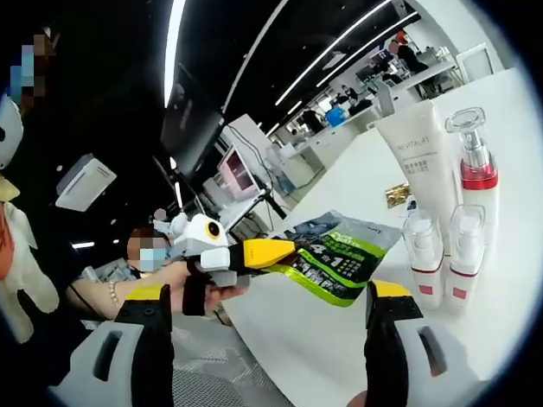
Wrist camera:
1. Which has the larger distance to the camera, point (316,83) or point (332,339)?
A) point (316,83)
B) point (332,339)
A
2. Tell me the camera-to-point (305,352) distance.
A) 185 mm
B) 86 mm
A
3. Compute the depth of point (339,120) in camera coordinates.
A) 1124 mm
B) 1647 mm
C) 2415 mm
C
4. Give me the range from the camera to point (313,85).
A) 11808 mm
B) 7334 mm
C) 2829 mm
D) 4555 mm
D
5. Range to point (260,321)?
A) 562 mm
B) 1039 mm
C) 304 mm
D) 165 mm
C
